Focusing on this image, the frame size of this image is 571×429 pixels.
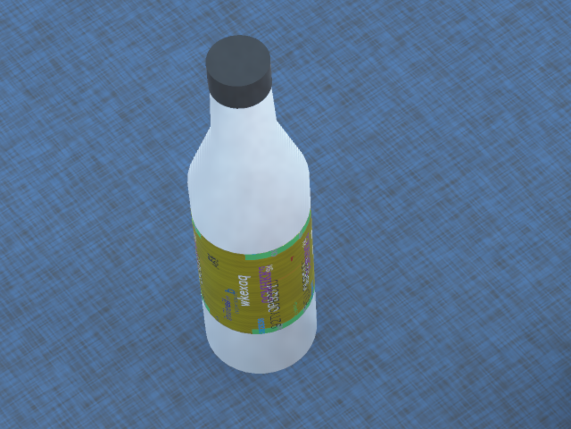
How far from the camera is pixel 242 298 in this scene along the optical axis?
121.8 cm

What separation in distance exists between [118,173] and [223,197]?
210 mm

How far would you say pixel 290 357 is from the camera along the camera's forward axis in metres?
1.273

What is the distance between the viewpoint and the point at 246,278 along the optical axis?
3.940 feet

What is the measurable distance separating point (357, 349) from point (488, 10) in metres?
0.245

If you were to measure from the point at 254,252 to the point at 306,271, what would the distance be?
0.169 ft

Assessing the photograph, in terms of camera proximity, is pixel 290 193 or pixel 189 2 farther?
pixel 189 2

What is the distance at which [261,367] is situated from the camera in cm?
127.3

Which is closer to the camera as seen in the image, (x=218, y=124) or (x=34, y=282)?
(x=218, y=124)

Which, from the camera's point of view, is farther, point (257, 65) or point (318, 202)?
point (318, 202)

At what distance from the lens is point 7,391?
1.277 metres

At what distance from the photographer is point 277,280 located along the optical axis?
1.207 meters

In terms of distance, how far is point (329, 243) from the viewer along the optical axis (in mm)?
1323

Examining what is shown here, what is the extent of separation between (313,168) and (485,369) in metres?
0.161

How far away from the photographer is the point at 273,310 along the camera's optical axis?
122.8 centimetres

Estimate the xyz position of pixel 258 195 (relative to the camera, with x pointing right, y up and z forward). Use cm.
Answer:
(-1.3, 0.9, 115.3)

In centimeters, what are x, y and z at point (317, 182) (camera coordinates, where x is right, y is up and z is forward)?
(1.8, 1.8, 134.6)
